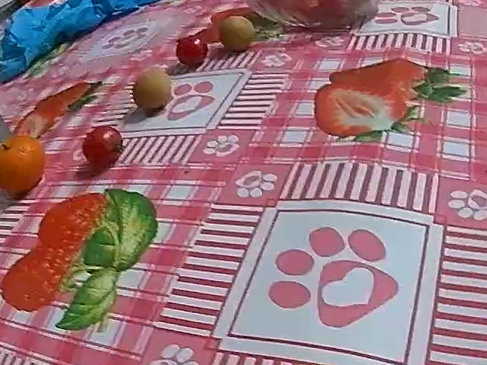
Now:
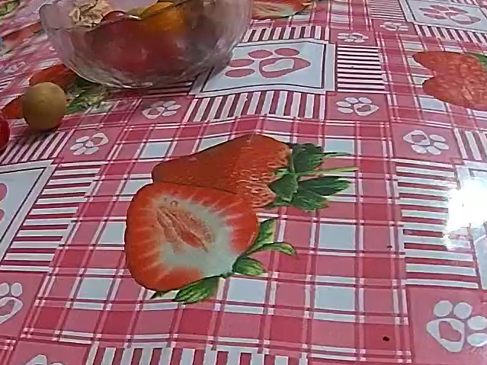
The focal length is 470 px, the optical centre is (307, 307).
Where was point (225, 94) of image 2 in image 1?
[377, 34]
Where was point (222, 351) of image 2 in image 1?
[385, 167]
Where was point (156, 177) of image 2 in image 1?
[333, 80]
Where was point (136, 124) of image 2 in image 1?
[311, 49]
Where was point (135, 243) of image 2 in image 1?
[322, 113]
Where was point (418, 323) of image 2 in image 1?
out of view
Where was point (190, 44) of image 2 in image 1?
out of view
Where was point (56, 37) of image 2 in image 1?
out of view
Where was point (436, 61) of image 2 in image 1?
out of view
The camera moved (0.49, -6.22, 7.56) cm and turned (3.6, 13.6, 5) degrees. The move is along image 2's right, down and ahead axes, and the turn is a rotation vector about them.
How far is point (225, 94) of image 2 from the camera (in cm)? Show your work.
Same point in image 1: (377, 34)
Lens distortion: too large to triangulate
Depth ≈ 21.7 cm
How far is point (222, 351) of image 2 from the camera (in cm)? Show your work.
Same point in image 1: (385, 167)
Lens distortion: too large to triangulate
Depth ≈ 13.1 cm
